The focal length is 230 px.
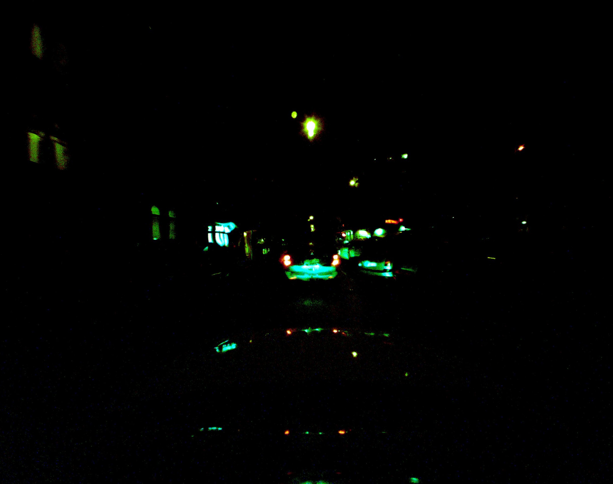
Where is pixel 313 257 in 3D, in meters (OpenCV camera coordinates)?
(0.08, 0.54, 7.59)

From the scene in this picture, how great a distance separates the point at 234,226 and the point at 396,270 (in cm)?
1789

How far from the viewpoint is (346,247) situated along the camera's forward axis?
54.4 ft

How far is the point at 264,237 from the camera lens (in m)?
52.5

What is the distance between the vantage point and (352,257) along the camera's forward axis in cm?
1389

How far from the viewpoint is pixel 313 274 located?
24.6 ft

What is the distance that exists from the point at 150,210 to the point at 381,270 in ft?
37.2

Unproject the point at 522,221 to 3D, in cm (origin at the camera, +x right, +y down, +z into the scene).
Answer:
(1255, -113, 1361)

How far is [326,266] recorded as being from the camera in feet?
24.8

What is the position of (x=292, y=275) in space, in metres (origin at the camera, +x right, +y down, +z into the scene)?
(-0.60, 1.12, 7.51)

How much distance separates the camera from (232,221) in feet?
75.8

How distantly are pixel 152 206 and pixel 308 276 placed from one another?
9349 millimetres

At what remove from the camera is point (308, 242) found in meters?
7.67

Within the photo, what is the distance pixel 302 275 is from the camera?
7477 millimetres

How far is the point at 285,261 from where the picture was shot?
769 cm
